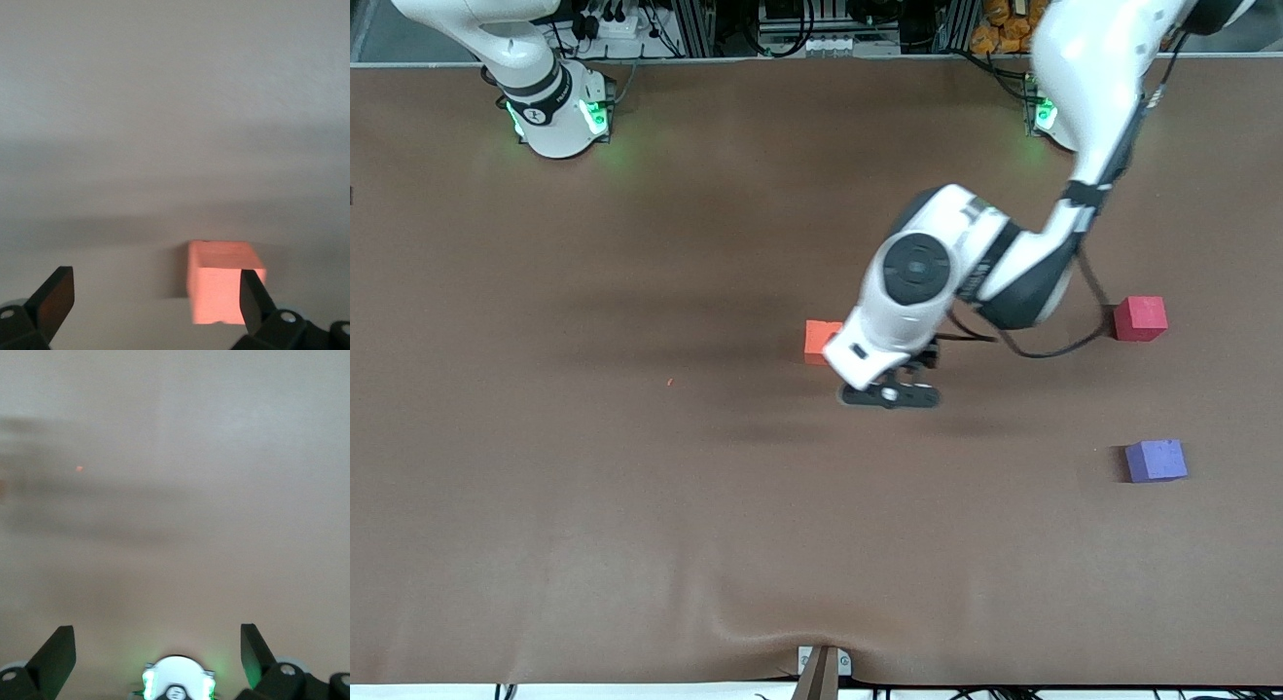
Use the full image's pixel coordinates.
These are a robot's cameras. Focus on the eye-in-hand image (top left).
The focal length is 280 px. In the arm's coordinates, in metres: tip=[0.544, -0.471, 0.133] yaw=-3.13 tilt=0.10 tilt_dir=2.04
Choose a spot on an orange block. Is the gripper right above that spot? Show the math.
Orange block: at (220, 291)
Going straight down, the gripper lands at: (159, 214)
Error right in the picture ≈ 0.054 m
Error up in the picture ≈ -0.060 m
Picture right, in the arm's axes = (cos(yaw), sin(yaw)) = (cos(-3.13), sin(-3.13)) = (-1.000, -0.012)
Picture up, in the arm's axes = (-sin(yaw), cos(yaw)) = (0.012, -1.000)
Move = error right × picture right + error up × picture up = 0.054 × (-1.000, -0.012) + (-0.060) × (0.012, -1.000) = (-0.055, 0.059) m
Target = tip + move = (0.544, -0.471) + (-0.055, 0.059) = (0.489, -0.412) m
Length of the move = √((-0.055)² + 0.059²) = 0.081 m
Lined up (within 0.02 m)? 0.081 ≥ 0.02, so no
